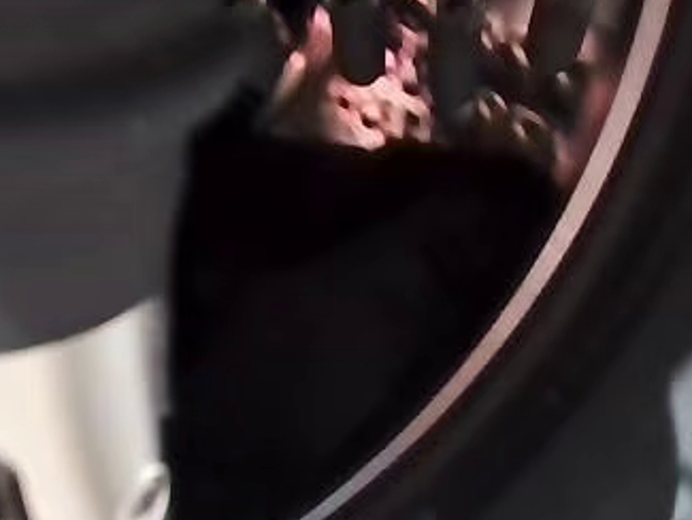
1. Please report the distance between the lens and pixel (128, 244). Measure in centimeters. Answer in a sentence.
Relative to the camera, pixel (128, 244) sits at a depth of 6.9 cm.
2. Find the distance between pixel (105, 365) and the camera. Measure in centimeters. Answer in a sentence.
From the viewpoint of this photo, pixel (105, 365) is 7.6 cm away.
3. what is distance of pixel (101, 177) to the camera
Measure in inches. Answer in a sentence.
From the lens, pixel (101, 177) is about 2.4 in away.
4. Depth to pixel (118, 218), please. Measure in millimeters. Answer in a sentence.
Measured from the camera, pixel (118, 218) is 66 mm away.
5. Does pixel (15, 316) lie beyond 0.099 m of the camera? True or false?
False
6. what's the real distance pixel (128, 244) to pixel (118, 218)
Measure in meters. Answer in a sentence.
The real-world distance between pixel (128, 244) and pixel (118, 218) is approximately 0.004 m.
